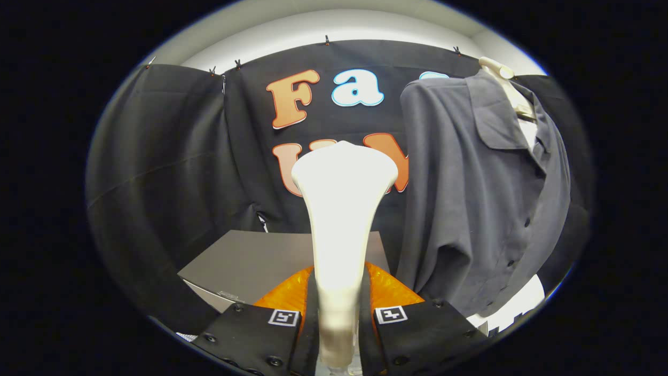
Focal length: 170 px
[request] The flat grey table seen at (253, 261) is how far from the camera?
A) 38.9 centimeters B) 301.7 centimeters C) 152.4 centimeters D) 77.0 centimeters
[reply] A
[request] Where along the depth axis is the shirt seen at (472, 197), counting from the camera?
A) 35.1 centimeters B) 16.9 centimeters
[reply] B
[request] is pixel (424, 220) nearer to camera compared to pixel (208, 238)
A) No B) Yes
[reply] B
[request] pixel (450, 283) further than 8 centimeters from cam
A) No B) Yes
[reply] B
[request] Range to the garment steamer seen at (342, 208)?
A) 20.1 centimeters B) 12.5 centimeters
[reply] B
[request] depth of pixel (343, 236)
A) 53.0 centimeters B) 11.8 centimeters C) 25.0 centimeters D) 112.5 centimeters
[reply] B
